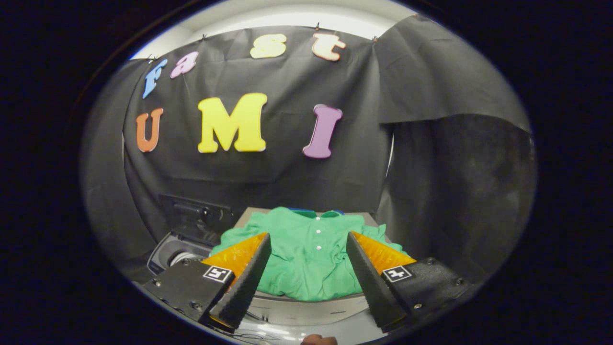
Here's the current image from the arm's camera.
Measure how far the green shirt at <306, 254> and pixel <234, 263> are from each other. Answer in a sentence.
It comes to 170 mm.

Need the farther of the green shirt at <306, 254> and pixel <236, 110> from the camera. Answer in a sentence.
My answer is pixel <236, 110>.

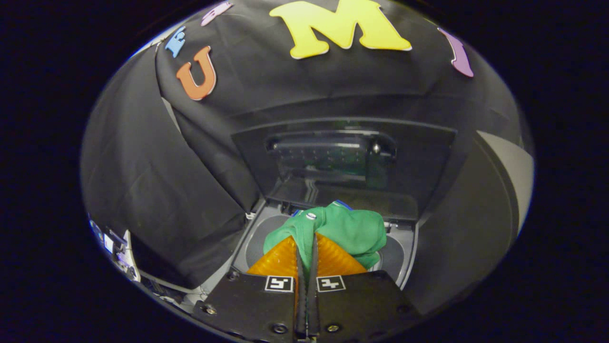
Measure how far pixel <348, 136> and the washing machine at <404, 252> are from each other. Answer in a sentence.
It comes to 232 mm.

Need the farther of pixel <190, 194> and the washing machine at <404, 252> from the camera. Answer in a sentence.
My answer is pixel <190, 194>.

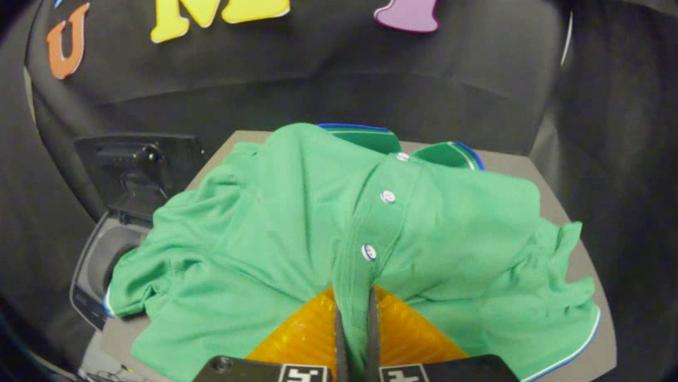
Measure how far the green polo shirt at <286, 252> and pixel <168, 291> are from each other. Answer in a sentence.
It comes to 88 mm.

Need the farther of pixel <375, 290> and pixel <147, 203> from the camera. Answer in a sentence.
My answer is pixel <147, 203>.

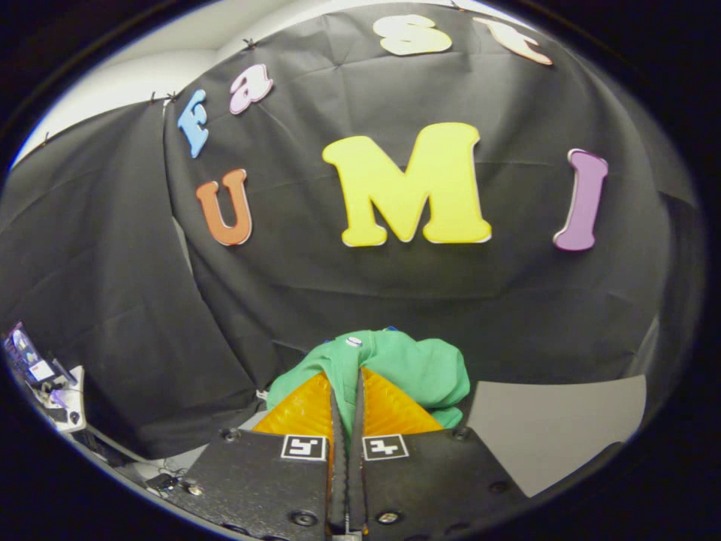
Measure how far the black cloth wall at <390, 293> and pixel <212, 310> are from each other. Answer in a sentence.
It comes to 914 mm.

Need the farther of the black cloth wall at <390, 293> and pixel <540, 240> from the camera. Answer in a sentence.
My answer is the black cloth wall at <390, 293>.

